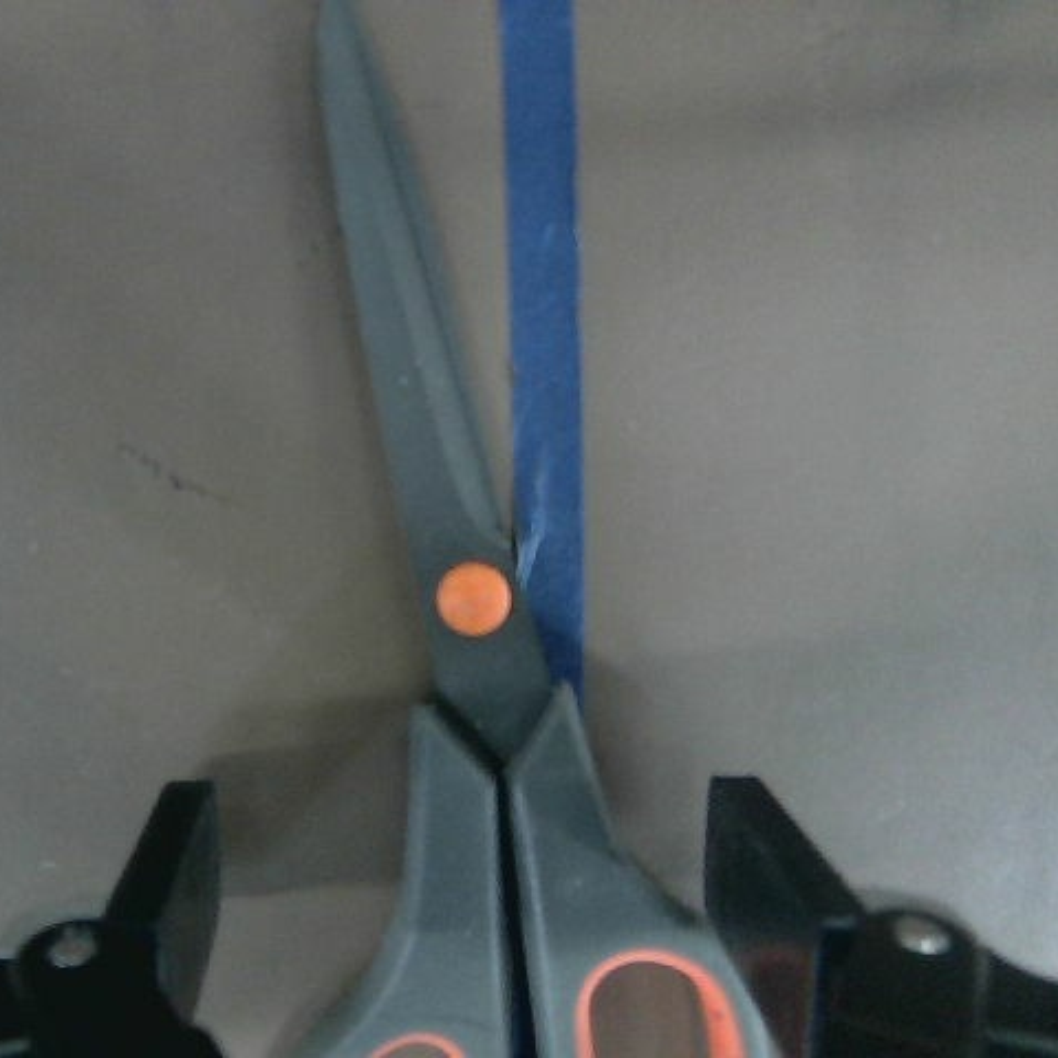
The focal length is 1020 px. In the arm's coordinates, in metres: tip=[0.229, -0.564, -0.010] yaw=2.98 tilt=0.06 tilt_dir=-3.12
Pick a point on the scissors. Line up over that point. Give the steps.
Scissors: at (527, 904)
Spot straight below the gripper: (457, 897)
Gap right in the picture ~ 0.008 m
Gap up in the picture ~ 0.006 m
Picture right, in the arm's axes = (cos(yaw), sin(yaw)) = (cos(2.98), sin(2.98)) = (-0.987, 0.161)
Picture up, in the arm's axes = (-sin(yaw), cos(yaw)) = (-0.161, -0.987)
Move = gap right * picture right + gap up * picture up = 0.008 * (-0.987, 0.161) + 0.006 * (-0.161, -0.987) = (-0.009, -0.005) m
New position = tip + move = (0.229, -0.564) + (-0.009, -0.005) = (0.220, -0.569) m
Length of the move = sqrt((-0.009)**2 + (-0.005)**2) = 0.010 m
Lined up already (within 0.02 m)? 0.010 < 0.02, so yes
